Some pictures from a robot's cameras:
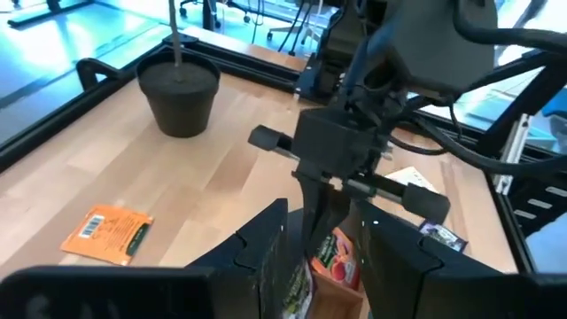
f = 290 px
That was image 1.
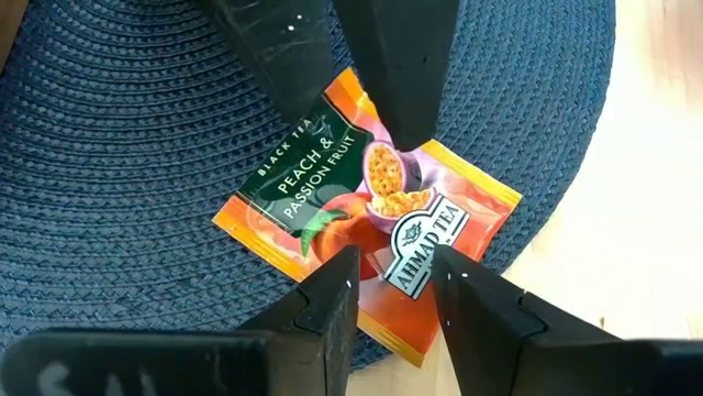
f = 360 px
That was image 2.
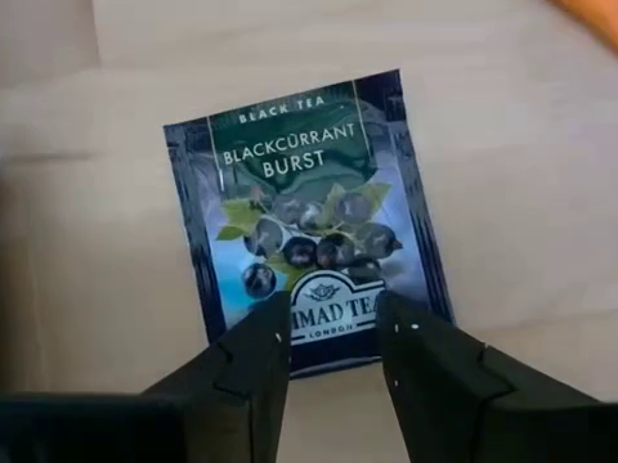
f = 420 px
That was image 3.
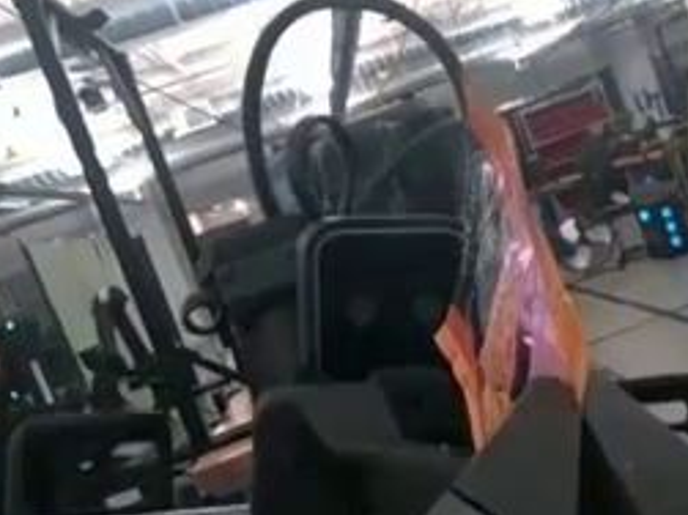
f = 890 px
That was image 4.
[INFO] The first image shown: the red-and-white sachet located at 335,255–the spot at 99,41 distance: 293.3 cm
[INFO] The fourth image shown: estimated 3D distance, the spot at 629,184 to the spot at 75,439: 577.0 cm
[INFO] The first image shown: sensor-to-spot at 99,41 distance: 245.4 cm
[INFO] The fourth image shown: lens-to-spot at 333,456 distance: 19.3 cm
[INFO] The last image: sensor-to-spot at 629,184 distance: 563.9 cm
